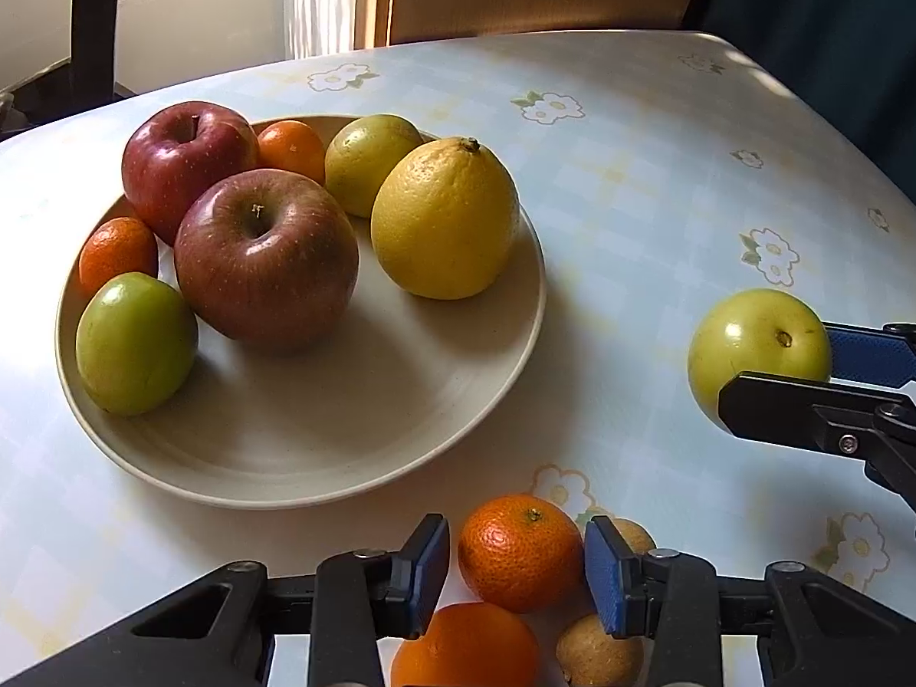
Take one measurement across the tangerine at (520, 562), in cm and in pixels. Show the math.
True span: about 3.4 cm
Endpoints: (516, 493), (524, 614)
Apparent span = sqrt((524 - 516)^2 + (614 - 493)^2) = 121 px
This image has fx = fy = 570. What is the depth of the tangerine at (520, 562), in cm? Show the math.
Distance from the camera = focal length * true span / apparent span = 570 * 3.4 / 121 = 16.0 cm
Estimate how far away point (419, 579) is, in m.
0.11
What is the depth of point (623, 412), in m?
0.22
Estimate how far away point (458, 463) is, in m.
0.20
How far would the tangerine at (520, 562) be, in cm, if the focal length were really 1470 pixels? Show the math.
Distance from the camera = focal length * true span / apparent span = 1470 * 3.4 / 121 = 41.3 cm
